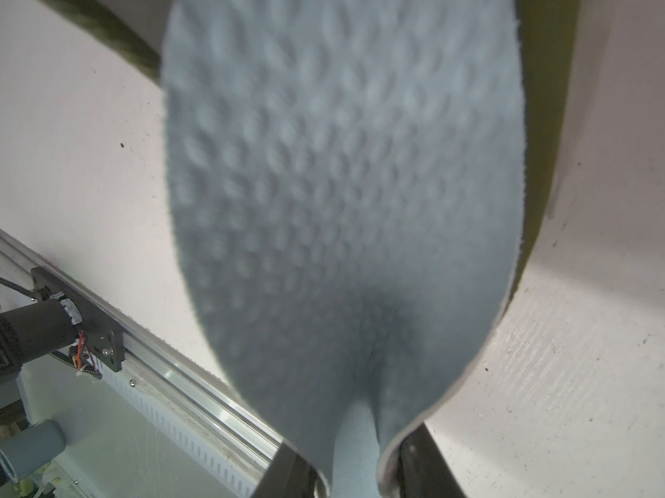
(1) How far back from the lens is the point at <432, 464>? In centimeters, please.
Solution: From where the picture was taken, the point at <432, 464> is about 6.5 cm away.
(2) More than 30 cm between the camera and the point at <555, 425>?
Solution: No.
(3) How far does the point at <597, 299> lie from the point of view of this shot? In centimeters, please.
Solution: The camera depth at the point at <597, 299> is 13.1 cm.
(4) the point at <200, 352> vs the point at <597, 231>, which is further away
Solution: When the point at <200, 352> and the point at <597, 231> are compared by camera distance, the farther is the point at <200, 352>.
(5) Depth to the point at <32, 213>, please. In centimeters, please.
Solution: In this image, the depth of the point at <32, 213> is roughly 35.7 cm.
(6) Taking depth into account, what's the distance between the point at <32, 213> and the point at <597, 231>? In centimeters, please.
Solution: A string stretched from the point at <32, 213> to the point at <597, 231> would measure 55.8 cm.
